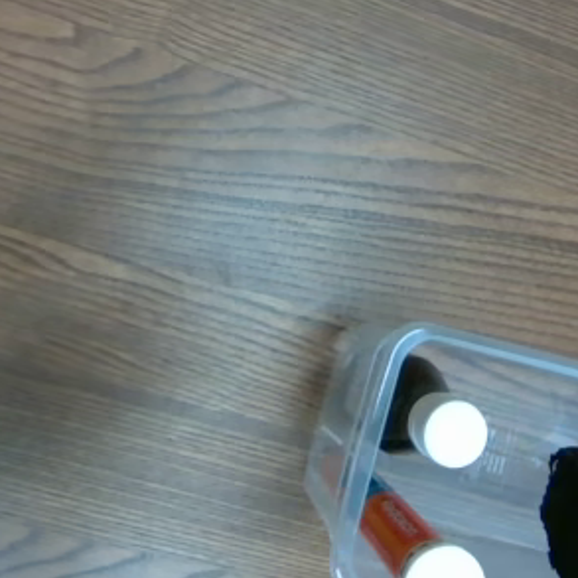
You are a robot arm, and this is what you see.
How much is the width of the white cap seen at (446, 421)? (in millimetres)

36

